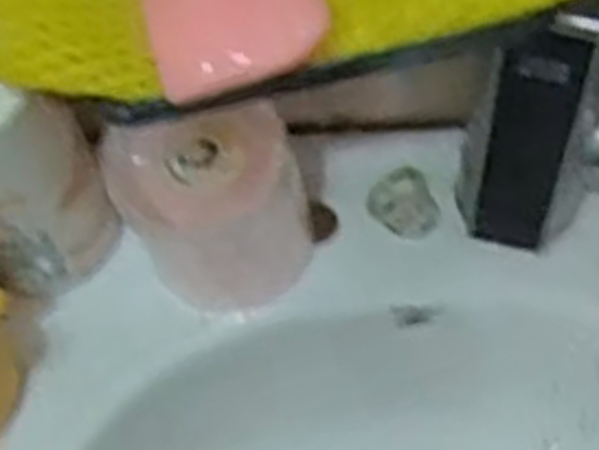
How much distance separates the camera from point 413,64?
0.646 meters

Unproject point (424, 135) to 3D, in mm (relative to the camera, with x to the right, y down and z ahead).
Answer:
(65, -46, 661)

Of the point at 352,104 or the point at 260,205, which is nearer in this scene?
the point at 260,205

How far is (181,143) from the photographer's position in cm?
55.8

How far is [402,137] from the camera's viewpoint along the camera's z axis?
664mm

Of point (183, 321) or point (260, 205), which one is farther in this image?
point (183, 321)

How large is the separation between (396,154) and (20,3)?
277 millimetres

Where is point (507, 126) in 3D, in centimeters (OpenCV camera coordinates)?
(8.9, -4.2, 54.5)

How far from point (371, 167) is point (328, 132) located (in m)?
0.031

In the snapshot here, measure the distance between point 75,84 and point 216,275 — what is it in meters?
0.175

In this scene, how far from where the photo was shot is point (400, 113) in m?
0.658

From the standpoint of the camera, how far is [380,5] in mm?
434

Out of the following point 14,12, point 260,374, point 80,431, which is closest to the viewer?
point 14,12

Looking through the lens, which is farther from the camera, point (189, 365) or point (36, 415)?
point (189, 365)

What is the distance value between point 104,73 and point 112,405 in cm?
27.3

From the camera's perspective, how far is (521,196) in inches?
22.87

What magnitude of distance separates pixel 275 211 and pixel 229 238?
2.5cm

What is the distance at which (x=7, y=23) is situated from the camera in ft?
1.378

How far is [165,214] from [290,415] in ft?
0.673

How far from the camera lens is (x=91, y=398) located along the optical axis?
0.650 m

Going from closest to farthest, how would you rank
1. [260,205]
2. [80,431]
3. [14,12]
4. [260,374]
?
[14,12], [260,205], [80,431], [260,374]

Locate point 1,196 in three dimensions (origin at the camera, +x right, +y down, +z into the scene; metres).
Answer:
(-0.122, -0.011, 0.524)

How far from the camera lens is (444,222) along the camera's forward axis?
2.136 feet
